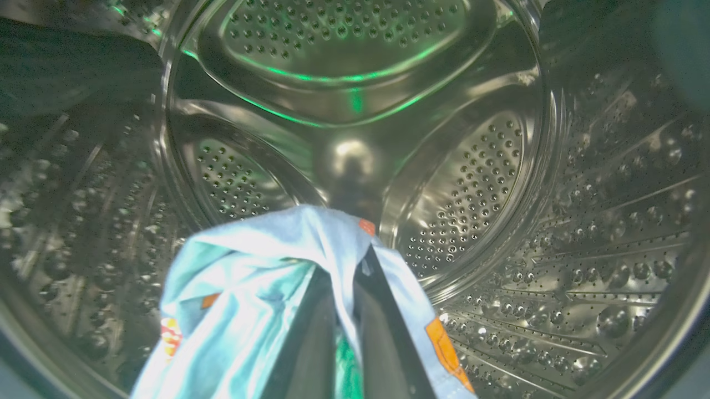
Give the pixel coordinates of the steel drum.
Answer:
[355,61]

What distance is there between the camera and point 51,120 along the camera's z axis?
190 mm

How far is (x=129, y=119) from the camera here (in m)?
0.242

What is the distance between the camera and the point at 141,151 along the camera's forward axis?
25.7 cm

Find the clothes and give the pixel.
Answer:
[249,299]

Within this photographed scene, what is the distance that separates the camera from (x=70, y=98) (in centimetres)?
19.6

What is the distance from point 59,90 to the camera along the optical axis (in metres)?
0.187

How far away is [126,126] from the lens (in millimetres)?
243
